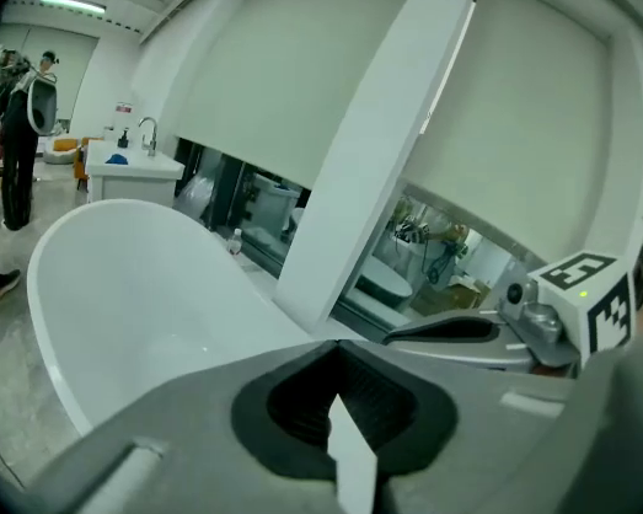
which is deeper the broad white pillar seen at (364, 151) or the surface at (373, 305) Of the pair the broad white pillar seen at (364, 151) and the surface at (373, 305), the one farther out is the surface at (373, 305).
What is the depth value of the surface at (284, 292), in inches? The distance between the lens and the surface at (284, 292) is 27.7 inches.
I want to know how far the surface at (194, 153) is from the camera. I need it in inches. The depth of the surface at (194, 153) is 56.4 inches.
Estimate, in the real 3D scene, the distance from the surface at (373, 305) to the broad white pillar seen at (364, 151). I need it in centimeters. A string stretched from the surface at (373, 305) to the broad white pillar seen at (364, 151) would measure 83.4 centimeters.
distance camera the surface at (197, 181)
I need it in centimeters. The surface at (197, 181) lies at roughly 129.8 centimeters from the camera.
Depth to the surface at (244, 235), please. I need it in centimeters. The distance from the camera to the surface at (244, 235) is 126.5 centimeters.
